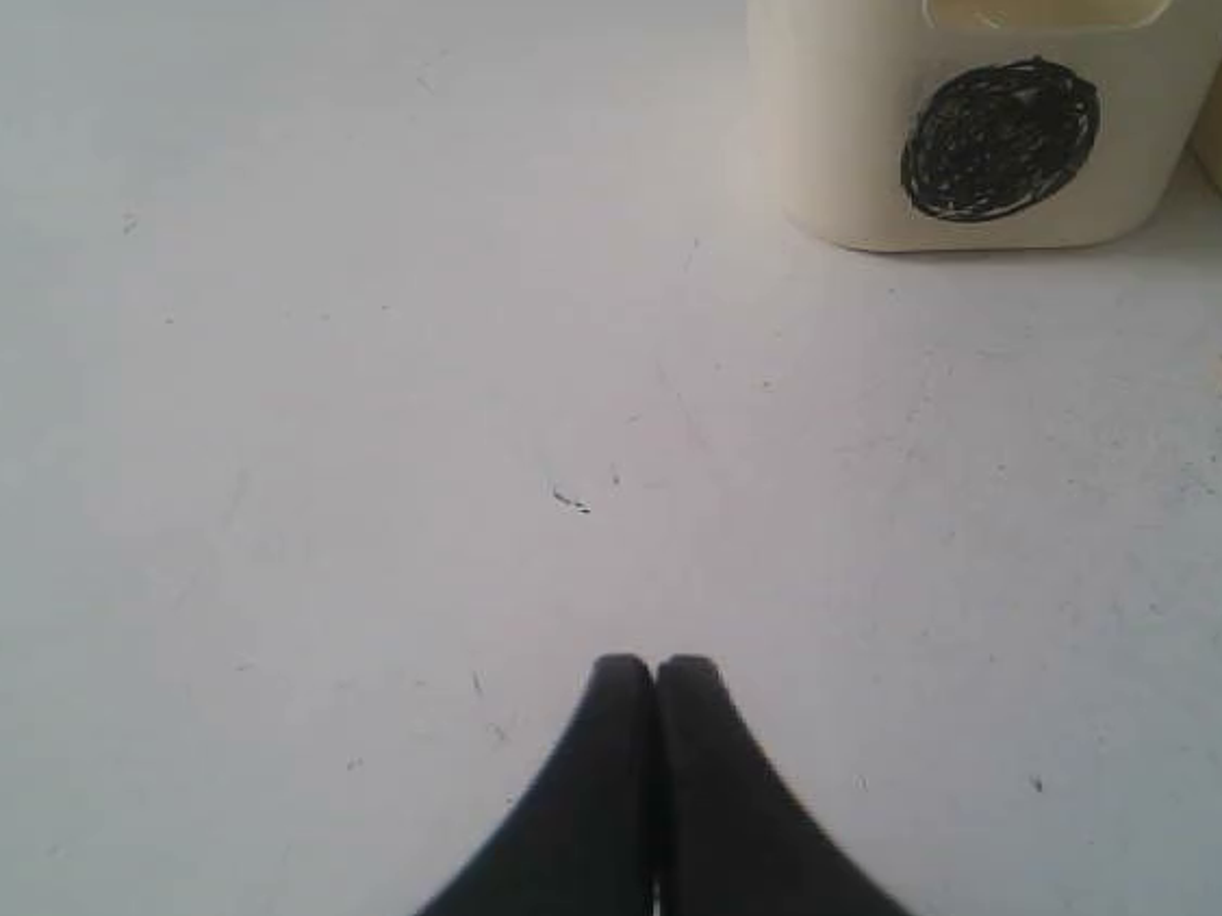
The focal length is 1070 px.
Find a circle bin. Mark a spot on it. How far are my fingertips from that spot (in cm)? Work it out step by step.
Where the fingertips would meet: pixel (655, 733), depth ≈ 12.0 cm
Circle bin: pixel (999, 129), depth ≈ 37.6 cm
Ahead = object depth - fingertip depth = 37.6 - 12.0 = 25.6 cm
Right of the fingertips ≈ 12.4 cm
Down from the fingertips ≈ -14.4 cm
Straight-line distance = √(ahead² + right² + down²) = √(25.6² + 12.4² + (-14.4)²) = 31.9 cm
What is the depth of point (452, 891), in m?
0.073
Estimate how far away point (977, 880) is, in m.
0.233
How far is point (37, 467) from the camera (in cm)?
33.2
